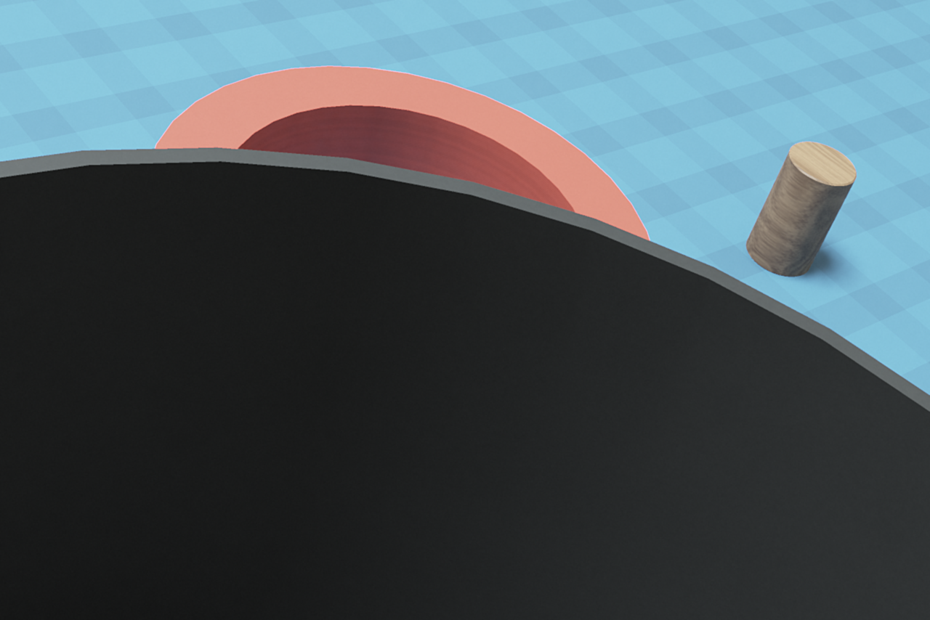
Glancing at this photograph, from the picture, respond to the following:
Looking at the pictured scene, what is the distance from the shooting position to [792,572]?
0.221 meters

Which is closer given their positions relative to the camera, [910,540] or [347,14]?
[910,540]

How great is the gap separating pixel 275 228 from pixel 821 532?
87 millimetres

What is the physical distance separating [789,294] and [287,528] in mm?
199

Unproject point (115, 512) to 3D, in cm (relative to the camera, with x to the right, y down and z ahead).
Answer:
(-5.4, 3.1, 23.7)

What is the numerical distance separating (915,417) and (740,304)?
0.027 m

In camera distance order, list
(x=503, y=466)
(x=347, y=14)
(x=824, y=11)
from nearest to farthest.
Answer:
(x=503, y=466) → (x=347, y=14) → (x=824, y=11)

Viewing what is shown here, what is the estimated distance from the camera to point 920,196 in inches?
18.10

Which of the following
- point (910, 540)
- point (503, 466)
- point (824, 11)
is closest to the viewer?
point (910, 540)

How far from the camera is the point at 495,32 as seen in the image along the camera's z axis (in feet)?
1.540

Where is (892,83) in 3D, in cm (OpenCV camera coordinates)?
(14.1, -7.5, 50.8)

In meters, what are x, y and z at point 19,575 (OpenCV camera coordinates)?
(-0.069, 0.041, 0.238)

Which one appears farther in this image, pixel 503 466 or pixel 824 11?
pixel 824 11

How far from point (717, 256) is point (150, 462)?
0.216 meters

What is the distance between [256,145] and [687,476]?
0.454 feet

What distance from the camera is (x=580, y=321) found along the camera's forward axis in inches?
8.53

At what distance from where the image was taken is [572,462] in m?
0.232

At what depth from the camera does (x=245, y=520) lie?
0.246 m

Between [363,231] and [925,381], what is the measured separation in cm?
22.7

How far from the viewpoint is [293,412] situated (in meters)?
0.232

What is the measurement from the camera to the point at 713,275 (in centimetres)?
20.7

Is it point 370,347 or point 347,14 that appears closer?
point 370,347

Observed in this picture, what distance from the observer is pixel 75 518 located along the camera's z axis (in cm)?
23.5
